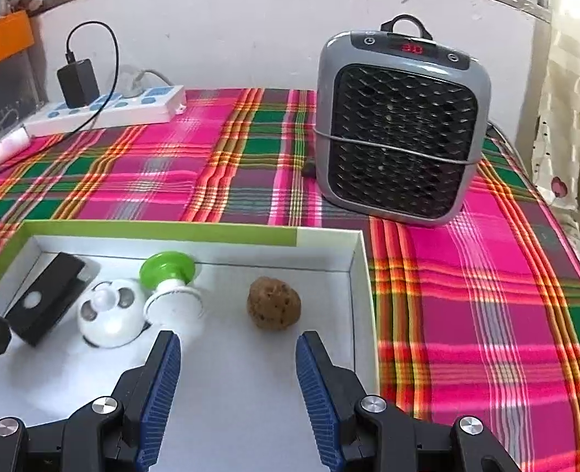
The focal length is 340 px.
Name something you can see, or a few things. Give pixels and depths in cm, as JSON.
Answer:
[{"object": "brown walnut", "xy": [273, 303], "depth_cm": 17.1}, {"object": "grey heater", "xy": [400, 126], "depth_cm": 20.0}]

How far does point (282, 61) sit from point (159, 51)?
20.8cm

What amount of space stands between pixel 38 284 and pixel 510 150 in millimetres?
529

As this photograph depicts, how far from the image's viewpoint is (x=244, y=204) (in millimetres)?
265

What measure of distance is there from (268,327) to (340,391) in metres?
0.097

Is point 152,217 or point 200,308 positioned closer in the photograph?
point 200,308

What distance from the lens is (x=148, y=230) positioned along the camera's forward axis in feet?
0.649

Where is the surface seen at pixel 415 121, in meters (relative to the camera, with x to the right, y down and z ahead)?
(0.081, -0.071, 0.195)

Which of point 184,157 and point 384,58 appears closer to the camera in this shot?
point 384,58

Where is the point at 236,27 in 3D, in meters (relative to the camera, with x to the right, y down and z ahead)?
(-0.071, -0.331, 0.461)

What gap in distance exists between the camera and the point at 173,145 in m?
0.338

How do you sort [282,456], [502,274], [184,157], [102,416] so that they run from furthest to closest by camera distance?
[184,157]
[502,274]
[282,456]
[102,416]

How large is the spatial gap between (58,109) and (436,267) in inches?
20.62

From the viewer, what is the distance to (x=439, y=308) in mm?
198

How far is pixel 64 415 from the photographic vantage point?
13.2 centimetres

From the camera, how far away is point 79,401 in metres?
0.140

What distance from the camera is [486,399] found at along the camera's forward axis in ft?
0.500

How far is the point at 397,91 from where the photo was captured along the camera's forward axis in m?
0.185
